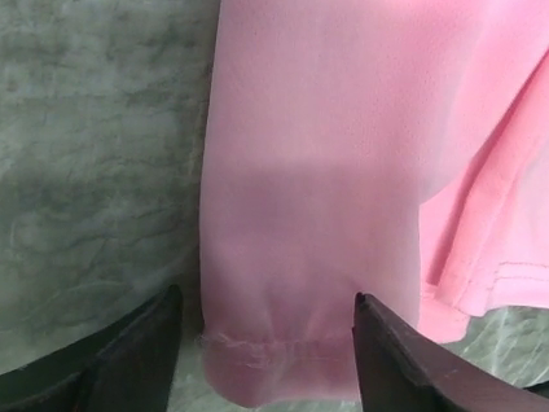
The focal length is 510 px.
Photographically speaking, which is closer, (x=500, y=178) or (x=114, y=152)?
(x=114, y=152)

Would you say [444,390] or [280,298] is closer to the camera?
[444,390]

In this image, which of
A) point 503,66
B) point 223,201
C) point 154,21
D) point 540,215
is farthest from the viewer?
point 540,215

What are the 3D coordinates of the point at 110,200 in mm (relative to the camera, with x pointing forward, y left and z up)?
(131, 42, 1)

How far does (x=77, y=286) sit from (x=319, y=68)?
0.09m

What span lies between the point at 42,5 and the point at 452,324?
0.17 metres

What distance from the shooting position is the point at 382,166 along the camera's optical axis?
6.02 inches

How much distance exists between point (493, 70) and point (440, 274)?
0.238 ft

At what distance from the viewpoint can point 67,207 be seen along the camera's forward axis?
0.415 ft

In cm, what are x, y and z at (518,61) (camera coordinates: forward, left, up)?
(16.1, -7.7, 4.6)

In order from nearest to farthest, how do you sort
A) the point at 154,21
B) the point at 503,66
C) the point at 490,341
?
the point at 154,21 < the point at 503,66 < the point at 490,341

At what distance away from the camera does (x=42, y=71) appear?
113 millimetres

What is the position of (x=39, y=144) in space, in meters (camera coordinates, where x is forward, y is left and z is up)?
(0.118, 0.054, 0.014)

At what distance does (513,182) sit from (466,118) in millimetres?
30

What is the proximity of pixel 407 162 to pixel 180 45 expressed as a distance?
0.07 m

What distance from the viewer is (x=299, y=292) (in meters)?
0.16

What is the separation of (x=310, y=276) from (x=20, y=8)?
102 millimetres

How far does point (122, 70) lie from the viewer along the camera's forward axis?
0.12 m

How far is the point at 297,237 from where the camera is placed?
0.496 feet

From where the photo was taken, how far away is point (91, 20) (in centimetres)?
11.3

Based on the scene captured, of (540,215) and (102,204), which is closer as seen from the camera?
(102,204)

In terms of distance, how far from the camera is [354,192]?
6.03 inches

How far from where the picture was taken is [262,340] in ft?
0.51
